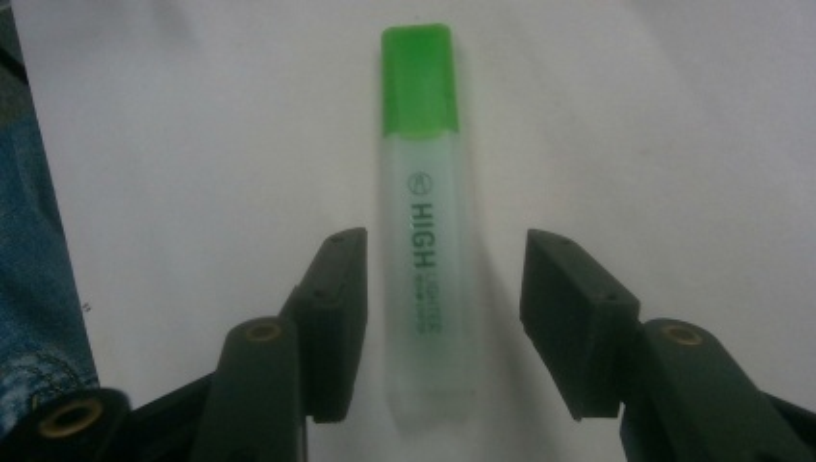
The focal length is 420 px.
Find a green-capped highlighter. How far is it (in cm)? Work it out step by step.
Position in the image: (430, 280)
Edges: (425, 25), (431, 416)
Size in the image = √((431 − 425)² + (416 − 25)²) = 391 px
Real size ≈ 12.8 cm
Depth = focal length × real size ÷ size in the image = 420 × 12.8 ÷ 391 = 13.7 cm
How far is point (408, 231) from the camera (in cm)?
13.5
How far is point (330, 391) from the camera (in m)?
0.069
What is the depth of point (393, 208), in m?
0.138
